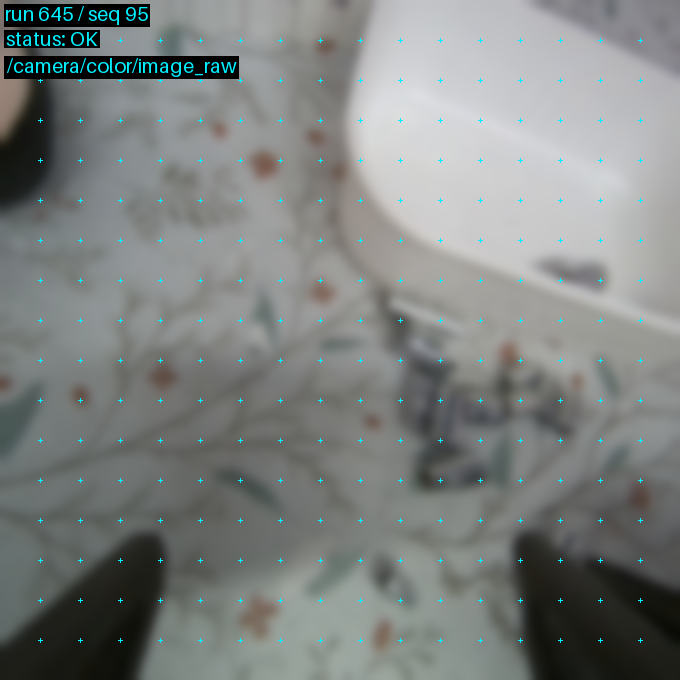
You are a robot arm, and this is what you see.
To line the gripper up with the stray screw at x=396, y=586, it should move 0.021 meters right and 0.075 meters down.
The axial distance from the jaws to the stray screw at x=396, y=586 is 0.038 meters.
